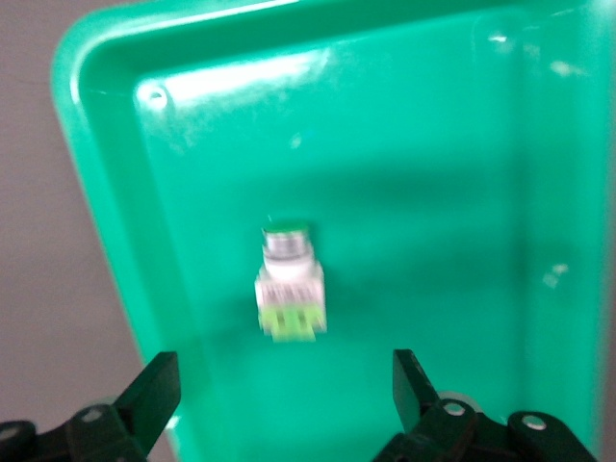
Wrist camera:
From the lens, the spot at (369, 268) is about 23.1 cm away.
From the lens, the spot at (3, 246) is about 22.9 cm away.
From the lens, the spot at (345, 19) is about 18.2 cm away.
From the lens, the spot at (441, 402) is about 11.0 cm away.
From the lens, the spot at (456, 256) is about 22.7 cm away.
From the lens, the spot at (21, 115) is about 20.7 cm away.
